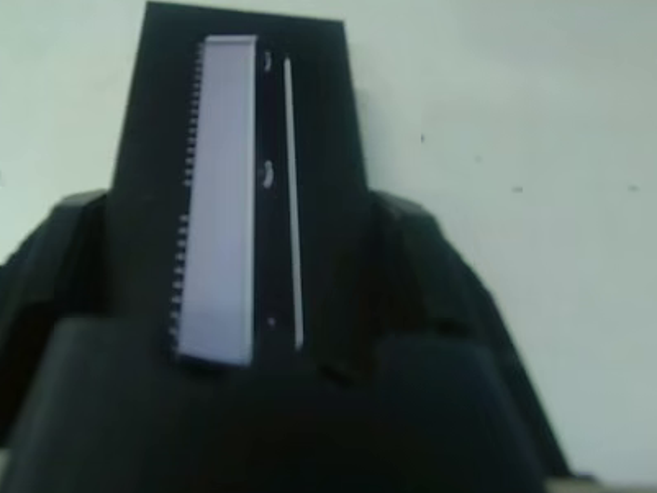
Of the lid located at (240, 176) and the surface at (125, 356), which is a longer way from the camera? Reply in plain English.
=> Of the lid located at (240, 176) and the surface at (125, 356), the one with the larger depth is the lid located at (240, 176).
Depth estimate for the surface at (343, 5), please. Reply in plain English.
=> The surface at (343, 5) appears at a camera distance of 15.7 cm.
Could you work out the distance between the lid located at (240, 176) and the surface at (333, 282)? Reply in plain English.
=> The distance from the lid located at (240, 176) to the surface at (333, 282) is 2.9 cm.
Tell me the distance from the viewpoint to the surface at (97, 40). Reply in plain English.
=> The camera's distance to the surface at (97, 40) comes out to 13.3 cm.
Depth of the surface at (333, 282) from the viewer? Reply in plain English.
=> In camera coordinates, the surface at (333, 282) has a depth of 9.1 cm.
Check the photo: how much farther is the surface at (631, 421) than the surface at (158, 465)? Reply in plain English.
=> From the viewpoint, the surface at (631, 421) is farther than the surface at (158, 465) by approximately 9.1 cm.
